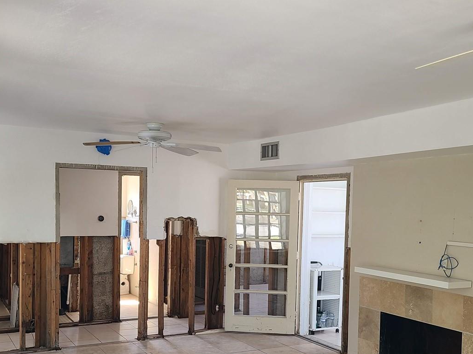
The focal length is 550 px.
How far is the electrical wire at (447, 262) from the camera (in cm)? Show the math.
Edge pixels: (448, 244), (437, 269)
Physical span ≈ 23.3 cm
Span in the image = √((448 - 437)² + (269 - 244)²) = 27 px
Depth = focal length · physical span / span in the image = 550 · 23.3 / 27 = 474.6 cm
